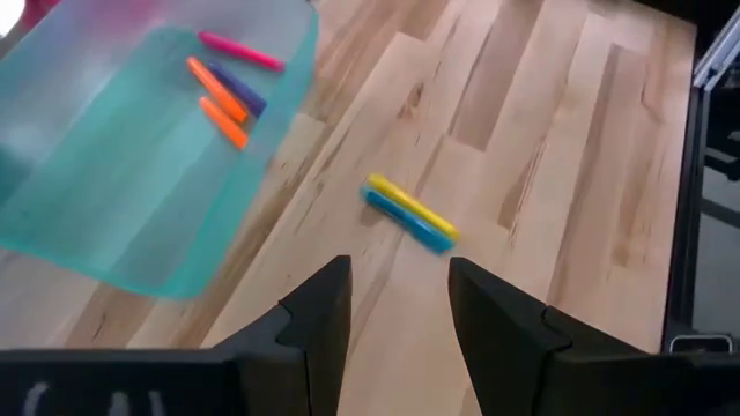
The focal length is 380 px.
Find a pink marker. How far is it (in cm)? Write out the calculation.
Position in the image: (229, 46)
Edges: (197, 35), (283, 66)
Size in pixels = sqrt((283 - 197)^2 + (66 - 35)^2) = 91 px
Physical size: about 8.7 cm
Depth = focal length * physical size / size in pixels = 380 * 8.7 / 91 = 36.3 cm
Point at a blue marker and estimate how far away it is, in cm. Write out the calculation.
Position in the image: (422, 230)
Edges: (362, 187), (447, 249)
Size in pixels = sqrt((447 - 362)^2 + (249 - 187)^2) = 105 px
Physical size: about 8.6 cm
Depth = focal length * physical size / size in pixels = 380 * 8.6 / 105 = 31.1 cm
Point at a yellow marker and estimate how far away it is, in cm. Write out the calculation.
Position in the image: (378, 183)
Edges: (369, 176), (458, 235)
Size in pixels = sqrt((458 - 369)^2 + (235 - 176)^2) = 107 px
Physical size: about 8.9 cm
Depth = focal length * physical size / size in pixels = 380 * 8.9 / 107 = 31.6 cm
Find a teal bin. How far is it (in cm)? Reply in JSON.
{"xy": [130, 185], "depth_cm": 29.8}
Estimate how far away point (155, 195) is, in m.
0.297
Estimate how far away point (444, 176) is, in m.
0.332
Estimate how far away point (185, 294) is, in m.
0.271
